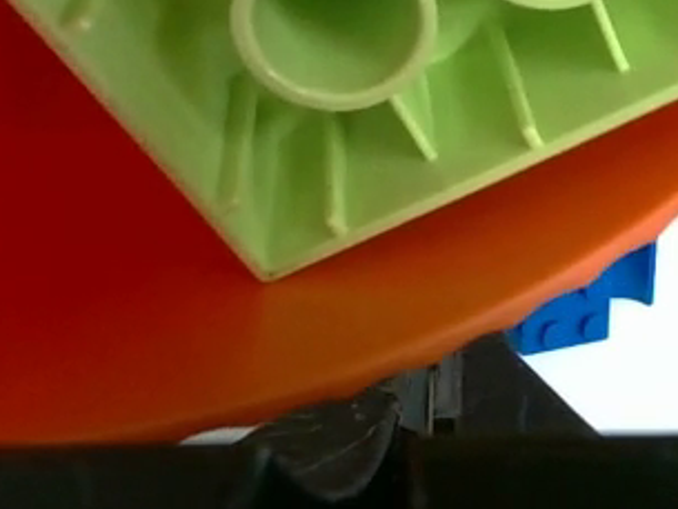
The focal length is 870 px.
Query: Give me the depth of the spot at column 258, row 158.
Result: 66 mm
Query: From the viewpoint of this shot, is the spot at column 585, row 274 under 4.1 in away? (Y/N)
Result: Y
